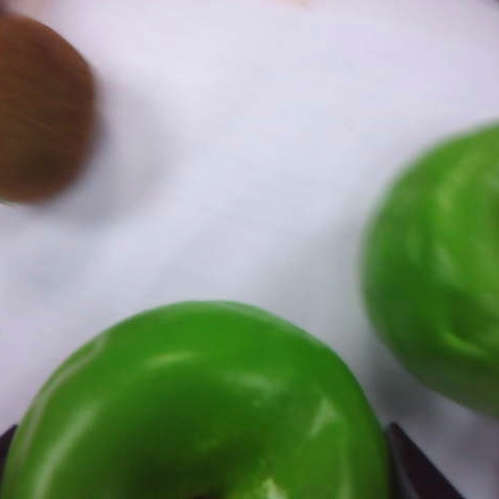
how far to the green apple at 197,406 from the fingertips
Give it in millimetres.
17
